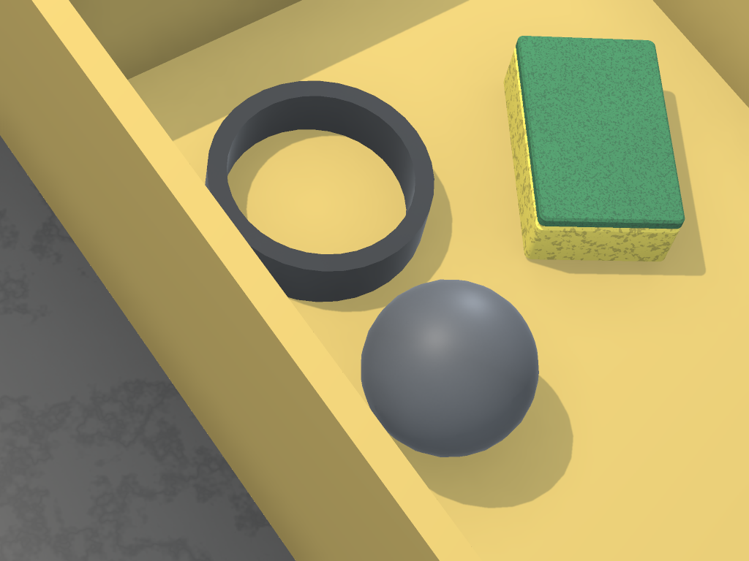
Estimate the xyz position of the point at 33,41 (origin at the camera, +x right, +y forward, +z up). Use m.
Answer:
(-0.123, 0.689, 0.087)

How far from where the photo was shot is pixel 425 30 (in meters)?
0.837

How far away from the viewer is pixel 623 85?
0.795 metres

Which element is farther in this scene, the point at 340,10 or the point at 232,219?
the point at 340,10

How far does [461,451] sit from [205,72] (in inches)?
8.39

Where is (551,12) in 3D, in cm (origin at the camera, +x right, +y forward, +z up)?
(7.9, 85.3, 12.0)

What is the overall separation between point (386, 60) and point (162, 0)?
109mm

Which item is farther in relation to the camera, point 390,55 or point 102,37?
point 390,55

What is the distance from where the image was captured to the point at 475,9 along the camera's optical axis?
84.7 centimetres

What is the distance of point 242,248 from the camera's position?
0.630 m

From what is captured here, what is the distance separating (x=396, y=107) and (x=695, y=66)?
0.140 meters

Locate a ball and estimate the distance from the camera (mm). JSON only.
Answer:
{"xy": [449, 368], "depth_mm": 681}

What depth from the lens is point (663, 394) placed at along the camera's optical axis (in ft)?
2.494

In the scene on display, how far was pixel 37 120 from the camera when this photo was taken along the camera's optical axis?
0.729 meters

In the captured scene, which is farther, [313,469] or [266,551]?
[266,551]

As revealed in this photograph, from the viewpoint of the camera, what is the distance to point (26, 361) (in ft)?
2.400

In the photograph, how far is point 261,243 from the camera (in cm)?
74.1

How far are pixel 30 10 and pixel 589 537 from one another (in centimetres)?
28.5
